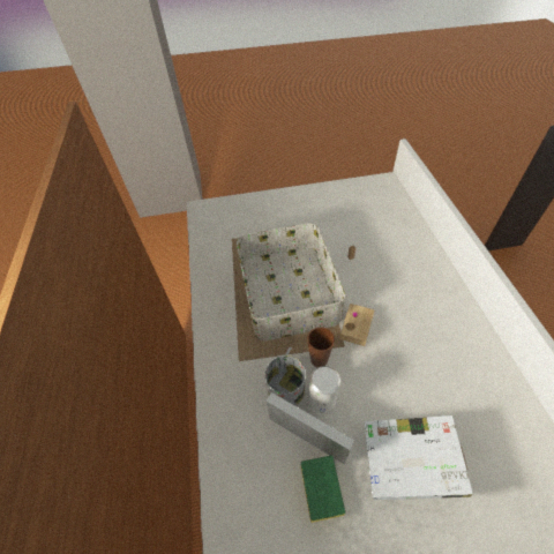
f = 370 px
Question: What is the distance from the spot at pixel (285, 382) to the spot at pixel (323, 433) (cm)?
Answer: Approx. 21.1 centimeters

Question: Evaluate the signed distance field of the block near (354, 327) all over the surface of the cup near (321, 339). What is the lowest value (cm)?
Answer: Approx. 5.8 centimeters

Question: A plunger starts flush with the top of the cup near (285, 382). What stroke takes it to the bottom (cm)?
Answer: Approx. 8.9 centimeters

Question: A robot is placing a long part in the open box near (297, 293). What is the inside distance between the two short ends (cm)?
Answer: Approx. 30.5 centimeters

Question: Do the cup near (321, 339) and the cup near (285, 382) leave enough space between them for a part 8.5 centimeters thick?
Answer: No

